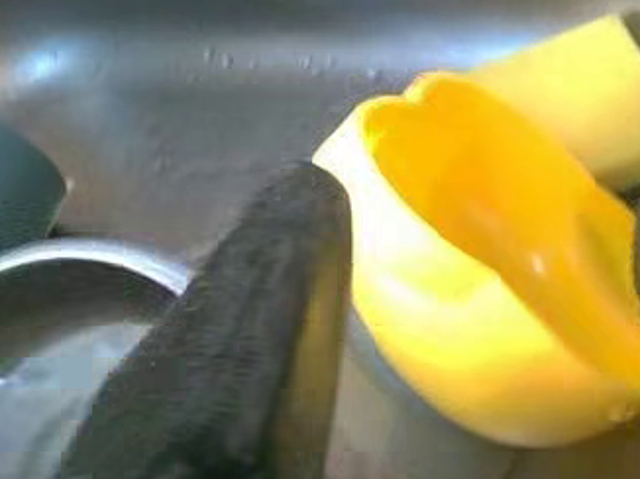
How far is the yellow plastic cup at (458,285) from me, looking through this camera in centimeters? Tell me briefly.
Approximately 16.5 centimetres.
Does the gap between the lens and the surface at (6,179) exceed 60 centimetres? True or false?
false
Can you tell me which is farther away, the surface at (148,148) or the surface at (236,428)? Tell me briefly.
It would be the surface at (148,148).
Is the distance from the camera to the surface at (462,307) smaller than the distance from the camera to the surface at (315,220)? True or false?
false
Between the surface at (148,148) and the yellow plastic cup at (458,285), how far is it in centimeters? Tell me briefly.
That's roughly 23.2 centimetres.
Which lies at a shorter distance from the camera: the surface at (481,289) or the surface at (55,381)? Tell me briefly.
The surface at (481,289), I think.
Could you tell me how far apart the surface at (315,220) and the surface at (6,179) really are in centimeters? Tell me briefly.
Roughly 26.7 centimetres in a straight line.
